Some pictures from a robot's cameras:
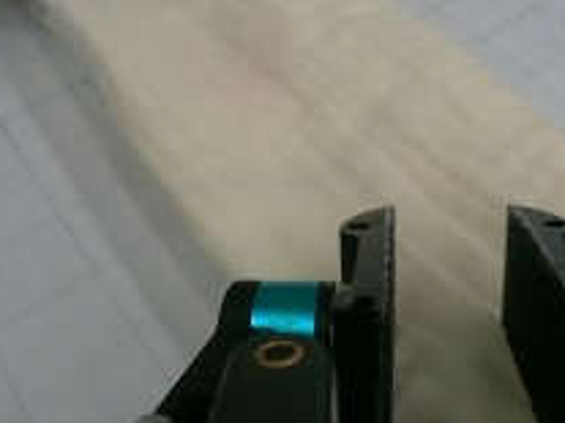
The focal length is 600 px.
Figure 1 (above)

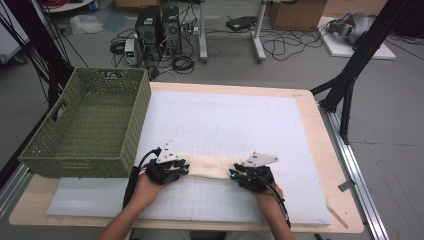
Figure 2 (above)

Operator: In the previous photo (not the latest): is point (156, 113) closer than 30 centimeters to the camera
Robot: yes
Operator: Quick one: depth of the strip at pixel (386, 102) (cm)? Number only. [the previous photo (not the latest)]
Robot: 14.7
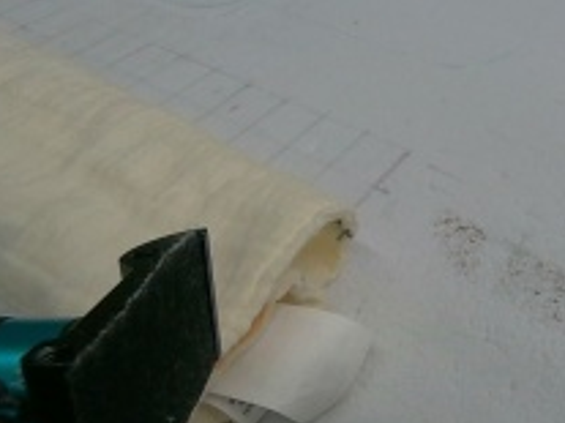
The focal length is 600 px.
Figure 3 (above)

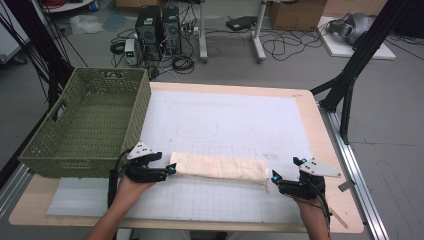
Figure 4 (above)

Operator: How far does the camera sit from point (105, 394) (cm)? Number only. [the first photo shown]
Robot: 12.0
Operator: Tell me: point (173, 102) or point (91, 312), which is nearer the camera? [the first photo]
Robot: point (91, 312)
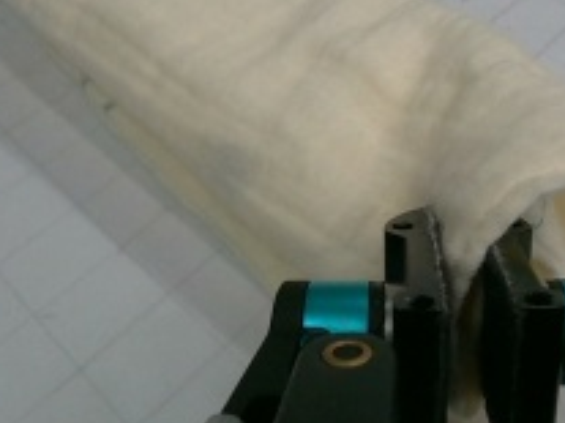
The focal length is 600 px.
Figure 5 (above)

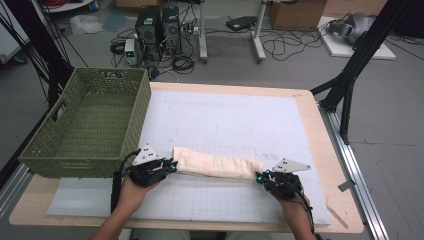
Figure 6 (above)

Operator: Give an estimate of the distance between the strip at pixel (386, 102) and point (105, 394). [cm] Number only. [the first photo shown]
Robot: 9.0
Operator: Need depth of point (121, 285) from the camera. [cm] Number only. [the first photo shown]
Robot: 13.5
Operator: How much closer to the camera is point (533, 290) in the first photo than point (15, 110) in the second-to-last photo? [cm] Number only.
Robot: 10.6
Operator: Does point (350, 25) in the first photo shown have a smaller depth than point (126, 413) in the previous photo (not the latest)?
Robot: no
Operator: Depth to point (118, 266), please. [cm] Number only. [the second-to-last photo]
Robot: 14.7
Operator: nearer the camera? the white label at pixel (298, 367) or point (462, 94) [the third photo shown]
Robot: white label at pixel (298, 367)
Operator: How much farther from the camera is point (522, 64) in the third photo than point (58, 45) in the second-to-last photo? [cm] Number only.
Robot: 9.1
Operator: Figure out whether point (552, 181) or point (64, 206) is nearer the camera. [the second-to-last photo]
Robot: point (552, 181)
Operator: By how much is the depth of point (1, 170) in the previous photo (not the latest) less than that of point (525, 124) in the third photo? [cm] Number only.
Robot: 5.5
